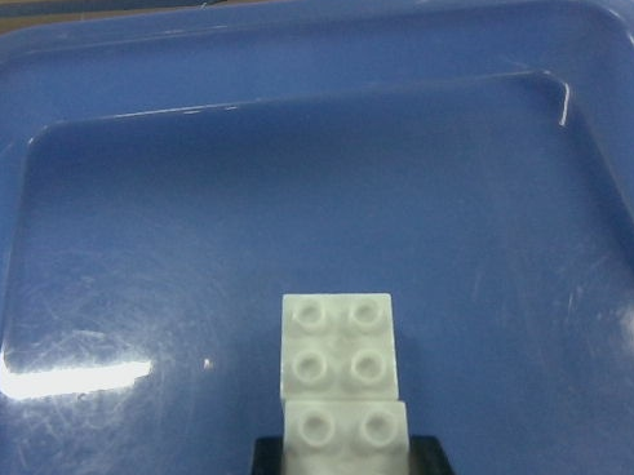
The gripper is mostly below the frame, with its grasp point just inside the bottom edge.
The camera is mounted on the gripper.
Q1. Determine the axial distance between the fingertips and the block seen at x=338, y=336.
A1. About 1.5 cm.

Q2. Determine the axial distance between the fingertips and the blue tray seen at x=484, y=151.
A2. About 8.0 cm.

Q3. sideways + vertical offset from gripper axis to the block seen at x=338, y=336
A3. Move 0.1 cm left and 3.4 cm up.

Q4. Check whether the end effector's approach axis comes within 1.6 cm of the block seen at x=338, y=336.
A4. No

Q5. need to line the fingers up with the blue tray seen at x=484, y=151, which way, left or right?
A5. Right for the blue tray seen at x=484, y=151.

